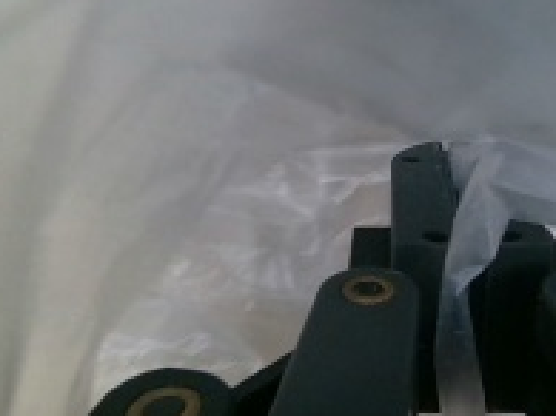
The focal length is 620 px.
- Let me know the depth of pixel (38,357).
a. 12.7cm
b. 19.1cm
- a
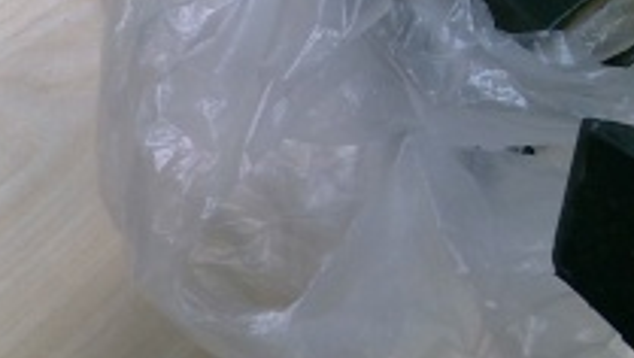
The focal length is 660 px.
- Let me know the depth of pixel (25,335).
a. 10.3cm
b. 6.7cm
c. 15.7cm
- c
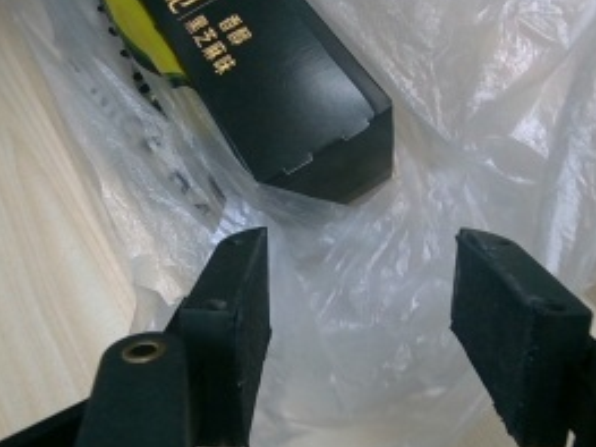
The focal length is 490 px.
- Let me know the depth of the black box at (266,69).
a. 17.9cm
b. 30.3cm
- a
